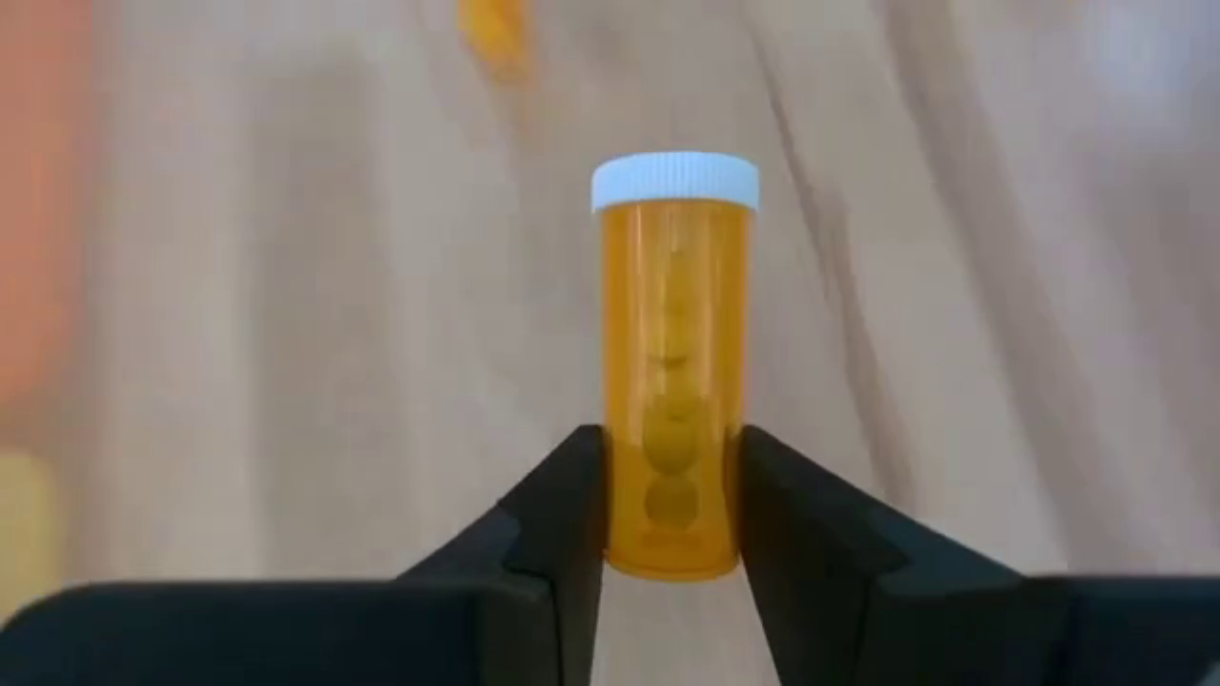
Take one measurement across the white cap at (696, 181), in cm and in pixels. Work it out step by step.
True span ≈ 2.6 cm
Edges: (591, 181), (757, 181)
Span in pixels = 757 − 591 = 166 px
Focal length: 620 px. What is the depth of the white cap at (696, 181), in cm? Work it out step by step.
Distance from the camera = focal length × true span ÷ span in pixels = 620 × 2.6 ÷ 166 = 9.7 cm
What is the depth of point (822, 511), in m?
0.072
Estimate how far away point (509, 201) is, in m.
0.204
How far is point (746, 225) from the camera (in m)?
0.096
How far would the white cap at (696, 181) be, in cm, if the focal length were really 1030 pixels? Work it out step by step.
Distance from the camera = focal length × true span ÷ span in pixels = 1030 × 2.6 ÷ 166 = 16.1 cm
